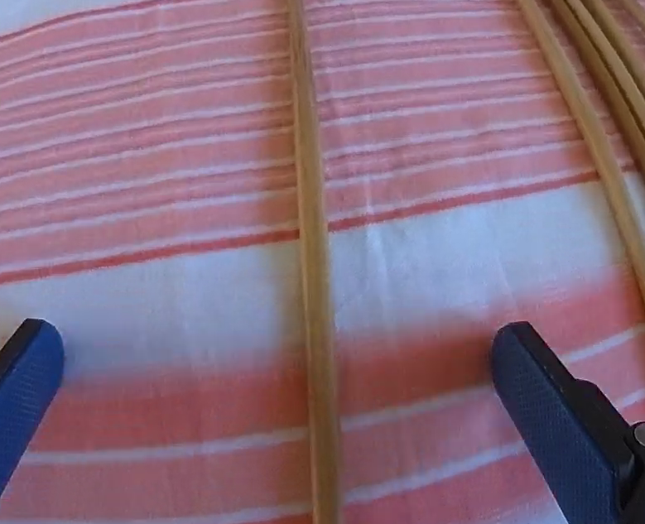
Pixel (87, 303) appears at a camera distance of 11.1 cm.
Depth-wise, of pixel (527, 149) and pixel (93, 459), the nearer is pixel (93, 459).
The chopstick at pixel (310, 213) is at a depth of 12.3 cm.
